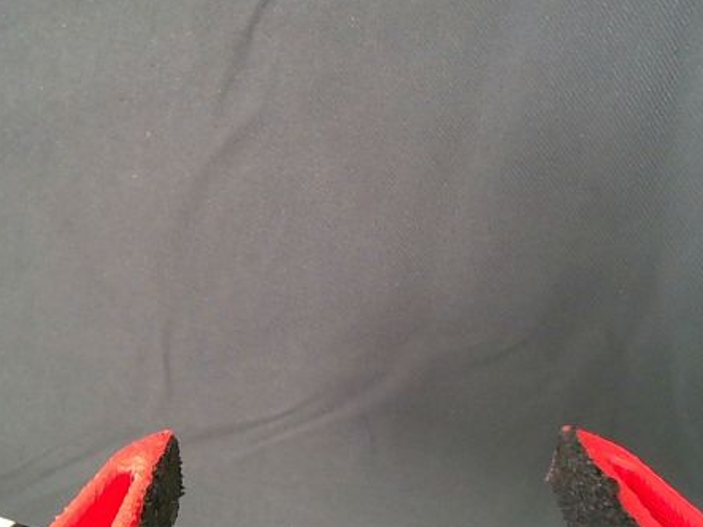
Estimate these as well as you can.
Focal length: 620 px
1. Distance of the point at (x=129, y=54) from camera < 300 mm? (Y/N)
Y
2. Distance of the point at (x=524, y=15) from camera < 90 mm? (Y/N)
N
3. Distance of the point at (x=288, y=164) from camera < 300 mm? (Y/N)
Y
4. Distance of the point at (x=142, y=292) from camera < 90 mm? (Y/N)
N
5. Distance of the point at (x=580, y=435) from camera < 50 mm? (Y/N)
N
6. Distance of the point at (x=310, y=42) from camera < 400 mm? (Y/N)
Y
